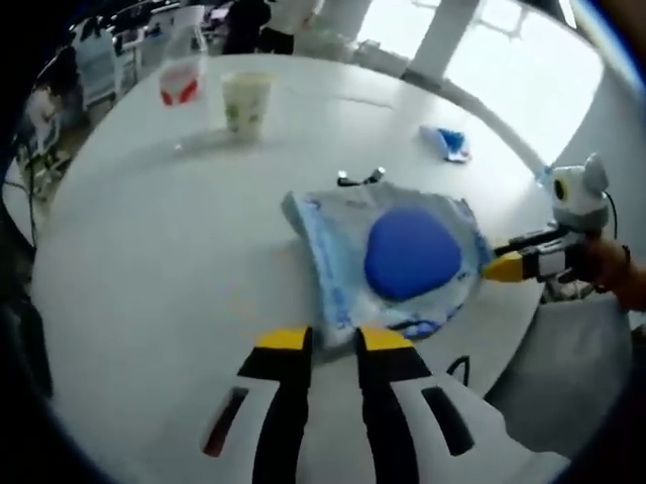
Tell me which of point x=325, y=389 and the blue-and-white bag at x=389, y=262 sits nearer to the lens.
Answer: point x=325, y=389
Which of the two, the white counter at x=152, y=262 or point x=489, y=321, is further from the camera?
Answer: point x=489, y=321
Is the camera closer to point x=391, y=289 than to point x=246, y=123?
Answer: Yes.
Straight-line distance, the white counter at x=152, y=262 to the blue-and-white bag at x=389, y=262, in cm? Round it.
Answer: 18
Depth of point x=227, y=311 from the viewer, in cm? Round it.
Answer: 13
